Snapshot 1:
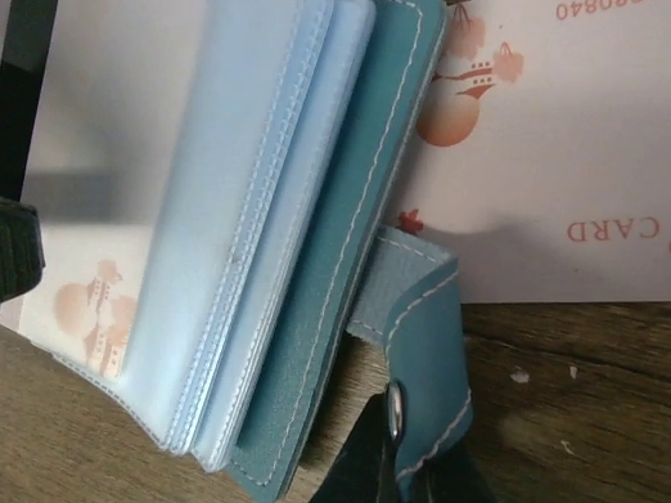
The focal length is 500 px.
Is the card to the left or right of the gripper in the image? right
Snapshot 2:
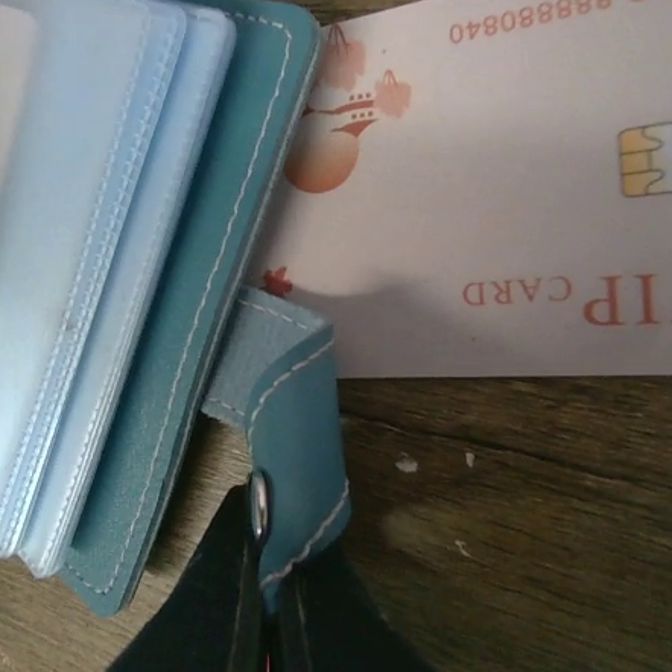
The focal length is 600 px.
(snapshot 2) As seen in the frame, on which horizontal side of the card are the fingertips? left
